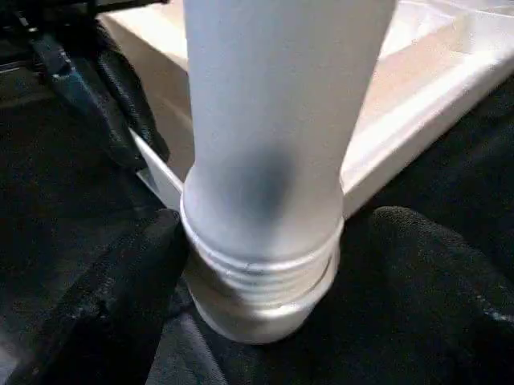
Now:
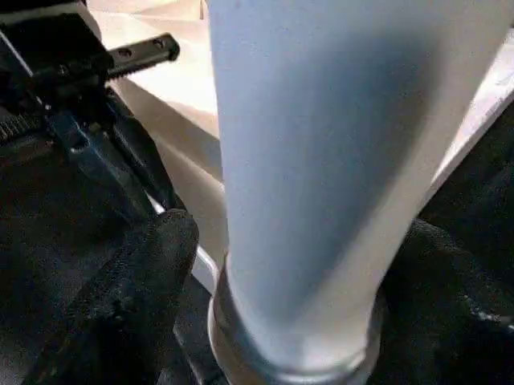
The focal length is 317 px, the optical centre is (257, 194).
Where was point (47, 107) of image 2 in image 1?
[33, 29]
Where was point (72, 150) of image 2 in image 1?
[56, 76]
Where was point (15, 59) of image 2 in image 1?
out of view
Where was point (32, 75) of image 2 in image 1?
out of view
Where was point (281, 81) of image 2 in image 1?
out of view
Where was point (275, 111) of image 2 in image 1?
out of view
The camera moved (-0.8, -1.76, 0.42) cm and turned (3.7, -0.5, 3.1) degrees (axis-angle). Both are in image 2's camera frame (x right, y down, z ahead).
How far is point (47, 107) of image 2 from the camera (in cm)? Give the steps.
In image 1: (33, 29)
Lens distortion: small
With the camera's turn undone = (33, 29) rotated by (-3.7, 0.5, -3.1) degrees = (36, 67)
Disparity in y = 67 − 107 = -40 px
Pixels from centre = 67 − 194 = -127 px
Depth = (focal length × move down − pixels from centre × move ahead) / disparity = (317 × (-1.76) − (-127) × 0.42) / (-40) = (-557.92 − (-53.34)) / (-40) = -504.58 / (-40) = 12.6 cm
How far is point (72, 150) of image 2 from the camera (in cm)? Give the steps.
In image 1: (56, 76)
Lens distortion: small
With the camera's turn undone = (56, 76) rotated by (-3.7, 0.5, -3.1) degrees = (59, 110)
Disparity in y = 110 − 150 = -40 px
Pixels from centre = 110 − 194 = -84 px
Depth = (focal length × move down − pixels from centre × move ahead) / disparity = (317 × (-1.76) − (-84) × 0.42) / (-40) = (-557.92 − (-35.28)) / (-40) = -522.64 / (-40) = 13.1 cm
